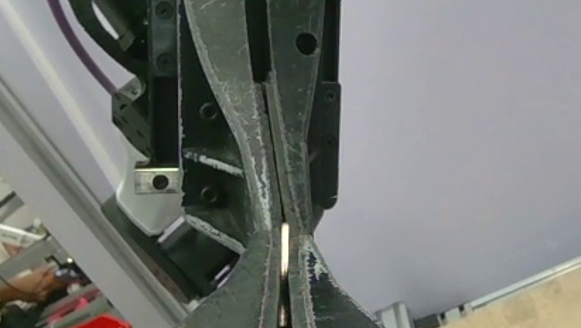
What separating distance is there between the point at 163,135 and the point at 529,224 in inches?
29.50

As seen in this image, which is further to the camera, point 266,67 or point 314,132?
point 314,132

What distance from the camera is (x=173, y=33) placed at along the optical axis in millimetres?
220

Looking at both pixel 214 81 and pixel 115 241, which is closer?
pixel 214 81

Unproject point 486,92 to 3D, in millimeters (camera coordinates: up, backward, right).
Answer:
(91, -786, 251)

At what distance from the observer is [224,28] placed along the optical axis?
200 millimetres

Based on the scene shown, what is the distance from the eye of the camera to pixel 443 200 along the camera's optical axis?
85.7 centimetres

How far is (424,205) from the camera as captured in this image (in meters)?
0.861

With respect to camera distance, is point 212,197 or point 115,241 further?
point 115,241

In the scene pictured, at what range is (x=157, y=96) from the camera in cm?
23.3

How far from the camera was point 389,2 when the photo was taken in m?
0.739

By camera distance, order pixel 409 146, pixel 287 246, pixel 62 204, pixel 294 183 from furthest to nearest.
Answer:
pixel 62 204 → pixel 409 146 → pixel 294 183 → pixel 287 246

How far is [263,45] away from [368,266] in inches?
29.14

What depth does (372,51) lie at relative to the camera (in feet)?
2.510

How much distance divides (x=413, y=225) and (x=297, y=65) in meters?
0.709

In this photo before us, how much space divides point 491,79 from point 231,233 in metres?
0.652

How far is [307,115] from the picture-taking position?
18.8cm

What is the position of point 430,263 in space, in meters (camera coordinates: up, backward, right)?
(-0.147, -0.903, 0.206)

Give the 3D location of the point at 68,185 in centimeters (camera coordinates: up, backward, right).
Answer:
(-2.9, -80.3, -29.1)

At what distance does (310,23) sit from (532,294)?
0.734m

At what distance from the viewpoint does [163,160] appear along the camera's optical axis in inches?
9.37

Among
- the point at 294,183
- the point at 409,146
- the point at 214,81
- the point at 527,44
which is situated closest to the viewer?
the point at 294,183

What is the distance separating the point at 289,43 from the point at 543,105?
0.677 m
